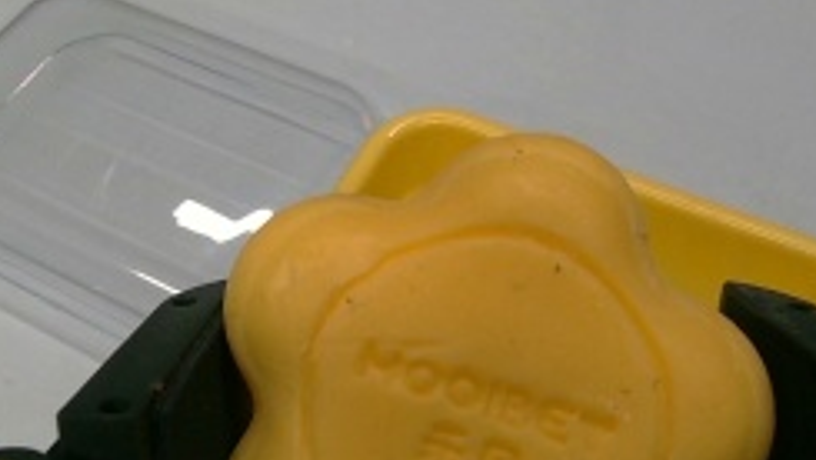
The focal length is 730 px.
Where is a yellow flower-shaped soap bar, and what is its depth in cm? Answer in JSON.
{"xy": [514, 405], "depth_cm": 6.9}
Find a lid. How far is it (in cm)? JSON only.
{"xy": [121, 135], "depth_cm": 23.2}
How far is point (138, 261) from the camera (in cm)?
21.0
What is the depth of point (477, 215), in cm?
7.2
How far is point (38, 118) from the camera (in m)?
0.24
